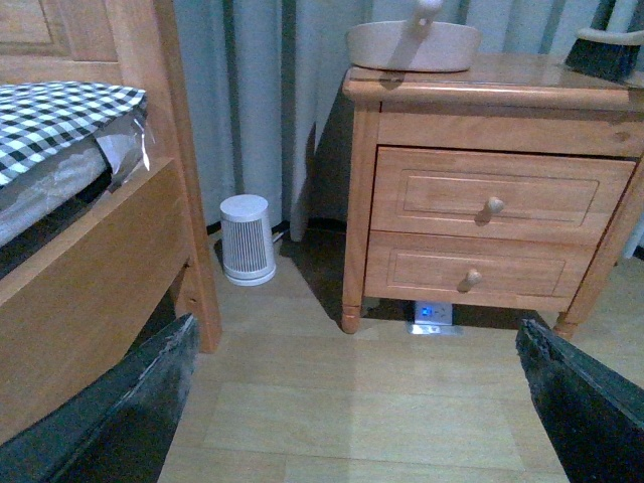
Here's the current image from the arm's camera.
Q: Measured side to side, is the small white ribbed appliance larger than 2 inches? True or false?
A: True.
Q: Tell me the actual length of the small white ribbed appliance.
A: Approx. 8.5 inches.
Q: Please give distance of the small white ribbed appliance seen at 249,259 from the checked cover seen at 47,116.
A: Approx. 22.8 inches.
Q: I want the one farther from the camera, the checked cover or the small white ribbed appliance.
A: The small white ribbed appliance.
